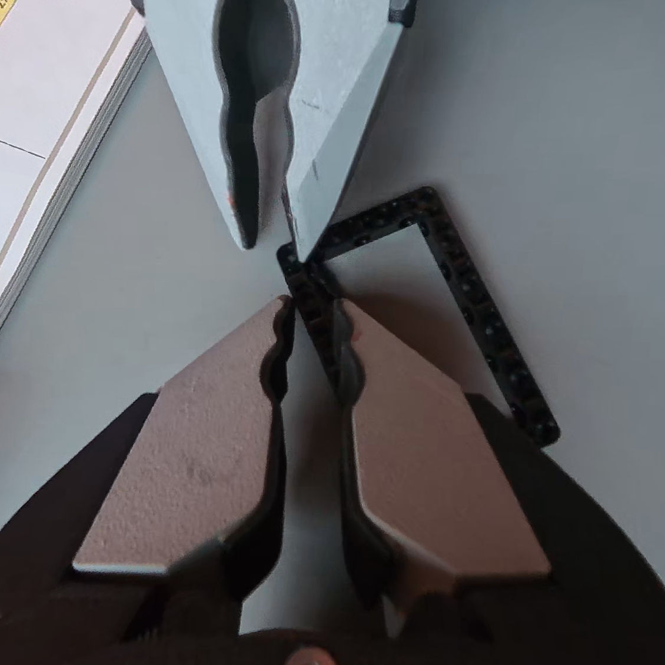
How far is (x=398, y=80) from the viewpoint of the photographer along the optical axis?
0.17 m

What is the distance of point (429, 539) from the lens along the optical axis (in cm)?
6.8

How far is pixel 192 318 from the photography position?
0.506 feet

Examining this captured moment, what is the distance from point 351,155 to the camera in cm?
12.4

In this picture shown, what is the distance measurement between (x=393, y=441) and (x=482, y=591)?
0.092 ft

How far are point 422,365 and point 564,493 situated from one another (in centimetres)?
3.8

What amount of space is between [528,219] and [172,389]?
0.420ft

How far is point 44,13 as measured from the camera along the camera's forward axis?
17.5 cm

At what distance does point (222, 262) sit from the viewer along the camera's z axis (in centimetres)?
15.8

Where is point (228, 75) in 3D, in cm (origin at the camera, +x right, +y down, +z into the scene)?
(-2.7, -6.5, 12.2)

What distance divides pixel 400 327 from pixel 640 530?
0.09 meters

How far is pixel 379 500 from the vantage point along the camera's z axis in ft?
0.24

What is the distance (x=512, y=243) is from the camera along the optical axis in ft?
0.53

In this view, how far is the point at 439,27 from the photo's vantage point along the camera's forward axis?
0.582ft

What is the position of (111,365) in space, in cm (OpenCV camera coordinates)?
(-7.2, 1.1, 15.0)

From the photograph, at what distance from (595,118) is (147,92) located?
15.8cm

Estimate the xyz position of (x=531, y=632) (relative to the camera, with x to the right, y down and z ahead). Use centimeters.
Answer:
(2.4, 3.6, 5.7)
